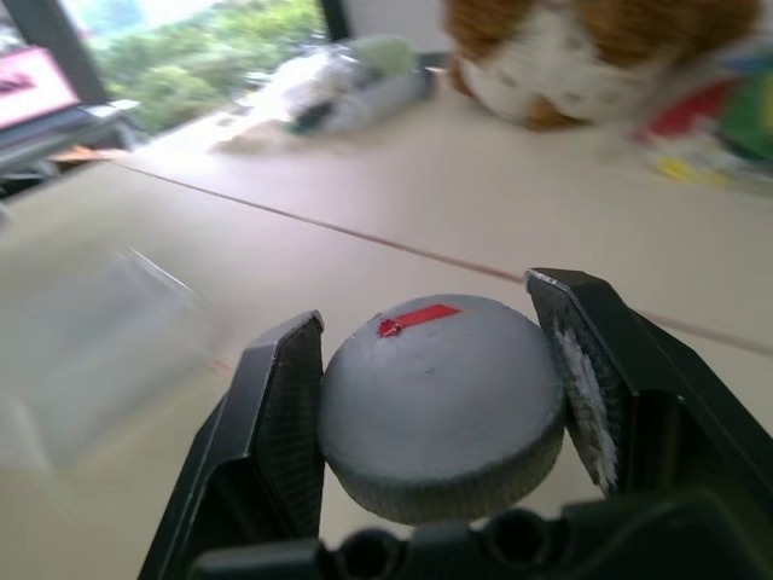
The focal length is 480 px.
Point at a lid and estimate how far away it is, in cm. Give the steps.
Position in the image: (441, 405)
Edges: (318, 420), (564, 397)
Size in pixels = √((564 - 318)² + (420 - 397)²) = 247 px
True size ≈ 4.2 cm
Depth = focal length · true size / size in pixels = 480 · 4.2 / 247 = 8.2 cm
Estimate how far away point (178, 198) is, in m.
0.467
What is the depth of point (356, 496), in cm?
7.7
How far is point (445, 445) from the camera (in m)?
0.073
